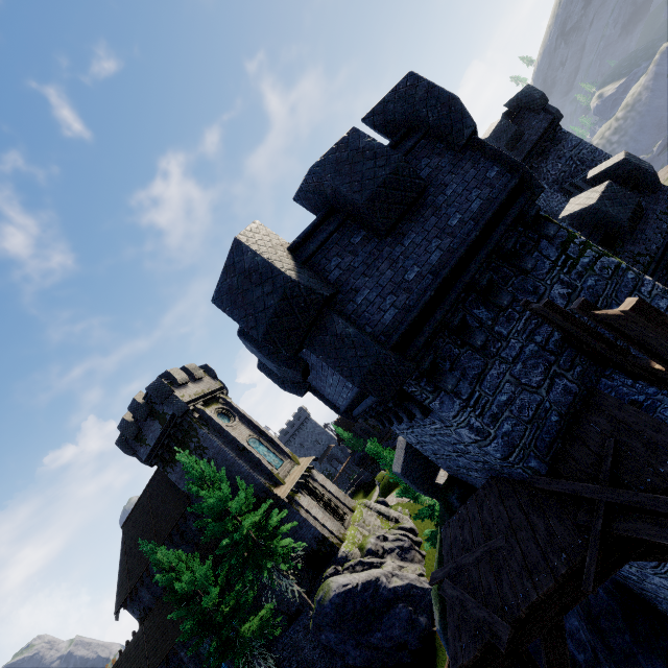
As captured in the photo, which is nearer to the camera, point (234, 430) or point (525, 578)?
point (525, 578)

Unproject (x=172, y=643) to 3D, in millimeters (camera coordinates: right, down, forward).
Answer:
(-12591, 24163, 26078)

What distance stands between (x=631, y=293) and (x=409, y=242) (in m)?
4.61

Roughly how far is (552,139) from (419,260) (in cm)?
2319

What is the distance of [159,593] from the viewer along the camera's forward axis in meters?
30.6

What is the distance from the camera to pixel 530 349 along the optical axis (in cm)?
616

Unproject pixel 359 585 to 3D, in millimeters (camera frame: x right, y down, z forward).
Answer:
(1556, 15278, 20328)

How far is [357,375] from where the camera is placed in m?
5.69

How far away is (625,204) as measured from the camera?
40.5 feet

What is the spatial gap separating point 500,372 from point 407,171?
4.03m

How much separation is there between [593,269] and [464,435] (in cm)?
432

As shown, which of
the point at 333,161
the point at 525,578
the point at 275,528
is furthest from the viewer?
the point at 275,528

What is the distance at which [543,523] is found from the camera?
4.80 metres

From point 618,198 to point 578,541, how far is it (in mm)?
13543

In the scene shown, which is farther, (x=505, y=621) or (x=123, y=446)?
(x=123, y=446)

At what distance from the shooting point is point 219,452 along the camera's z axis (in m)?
27.3

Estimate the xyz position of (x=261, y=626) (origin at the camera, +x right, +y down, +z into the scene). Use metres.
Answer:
(-4.48, 18.07, 20.61)

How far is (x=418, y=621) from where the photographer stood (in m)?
20.0

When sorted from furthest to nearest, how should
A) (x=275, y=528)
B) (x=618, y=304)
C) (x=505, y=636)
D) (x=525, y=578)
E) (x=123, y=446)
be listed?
(x=123, y=446) > (x=275, y=528) > (x=618, y=304) > (x=525, y=578) > (x=505, y=636)

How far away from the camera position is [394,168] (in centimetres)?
608

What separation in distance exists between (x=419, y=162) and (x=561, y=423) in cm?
559

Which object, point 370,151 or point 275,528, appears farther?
point 275,528

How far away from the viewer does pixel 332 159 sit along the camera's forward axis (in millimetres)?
6070
